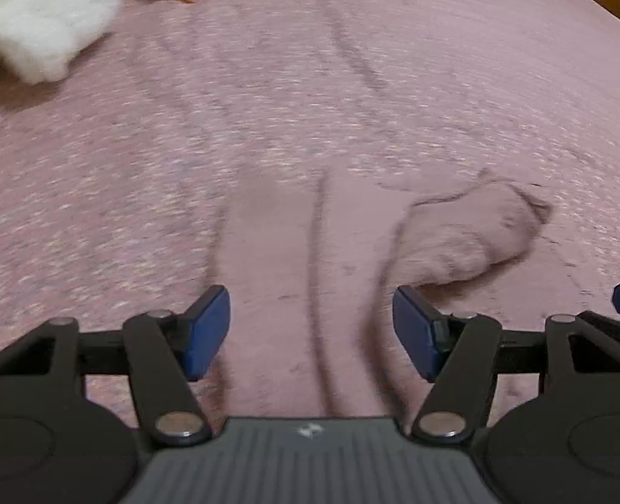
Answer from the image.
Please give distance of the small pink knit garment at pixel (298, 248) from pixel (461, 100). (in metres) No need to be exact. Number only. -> 0.32
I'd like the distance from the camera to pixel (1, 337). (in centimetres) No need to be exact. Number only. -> 22
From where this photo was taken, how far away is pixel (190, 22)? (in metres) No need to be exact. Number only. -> 0.51
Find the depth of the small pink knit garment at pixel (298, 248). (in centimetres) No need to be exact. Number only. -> 29
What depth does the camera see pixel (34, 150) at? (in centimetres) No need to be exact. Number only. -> 32
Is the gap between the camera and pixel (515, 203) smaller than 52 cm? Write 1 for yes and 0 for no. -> 1
